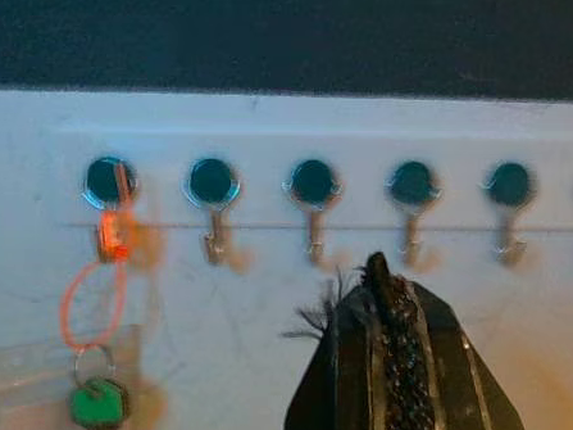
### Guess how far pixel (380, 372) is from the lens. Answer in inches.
3.0

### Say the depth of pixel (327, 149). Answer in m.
0.209

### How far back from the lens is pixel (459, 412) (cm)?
7.0

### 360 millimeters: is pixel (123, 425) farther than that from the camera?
Nope.

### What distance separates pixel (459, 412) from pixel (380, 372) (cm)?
1.3

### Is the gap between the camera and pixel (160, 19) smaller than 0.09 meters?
Nope.

